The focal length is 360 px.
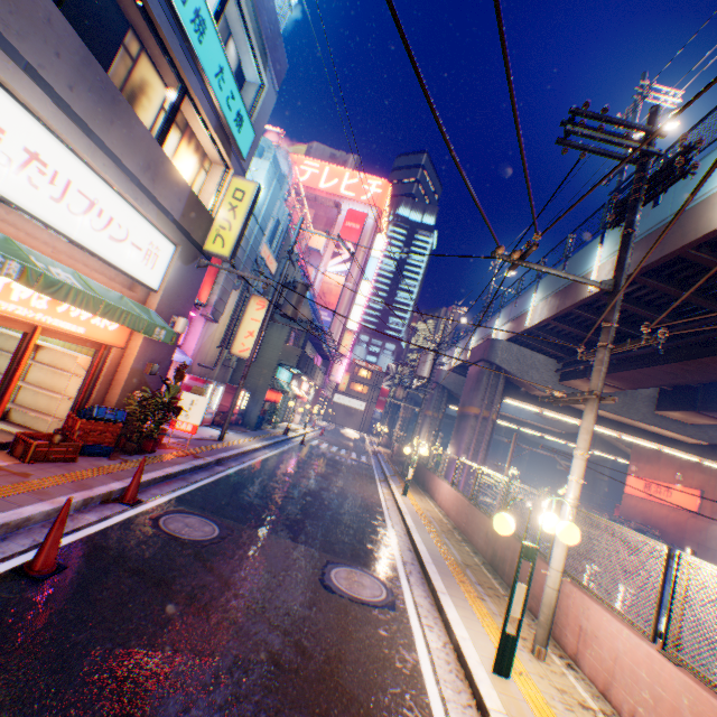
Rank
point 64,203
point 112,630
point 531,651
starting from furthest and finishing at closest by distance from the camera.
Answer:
1. point 64,203
2. point 531,651
3. point 112,630

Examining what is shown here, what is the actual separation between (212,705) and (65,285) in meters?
5.94

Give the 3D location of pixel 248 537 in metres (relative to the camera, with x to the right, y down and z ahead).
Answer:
(-2.12, 3.42, 6.87)

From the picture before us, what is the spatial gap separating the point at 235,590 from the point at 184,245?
8.19m

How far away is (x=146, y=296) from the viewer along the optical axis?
29.7ft

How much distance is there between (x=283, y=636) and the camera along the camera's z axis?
4.41 meters

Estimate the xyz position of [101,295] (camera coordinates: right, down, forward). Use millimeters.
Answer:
(-4721, -1162, 6582)

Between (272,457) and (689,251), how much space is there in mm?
15490

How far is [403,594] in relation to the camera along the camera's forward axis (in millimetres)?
6586

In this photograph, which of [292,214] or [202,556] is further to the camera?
[292,214]

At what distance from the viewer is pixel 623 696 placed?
460 centimetres

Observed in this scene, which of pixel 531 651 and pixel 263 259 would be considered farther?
pixel 263 259

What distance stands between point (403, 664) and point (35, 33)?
9753 mm

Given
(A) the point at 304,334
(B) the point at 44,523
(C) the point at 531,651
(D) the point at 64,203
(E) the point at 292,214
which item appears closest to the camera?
(B) the point at 44,523

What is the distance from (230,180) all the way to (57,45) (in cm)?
556

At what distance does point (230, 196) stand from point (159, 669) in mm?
10805

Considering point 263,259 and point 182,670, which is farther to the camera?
point 263,259

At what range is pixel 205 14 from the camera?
7633 millimetres

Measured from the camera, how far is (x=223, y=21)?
9.23 metres

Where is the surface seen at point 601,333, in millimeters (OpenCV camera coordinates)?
(4255, -442, 6289)

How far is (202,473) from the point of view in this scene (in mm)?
9906

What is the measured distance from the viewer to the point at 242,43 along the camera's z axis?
32.7 ft

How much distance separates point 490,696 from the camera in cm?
420
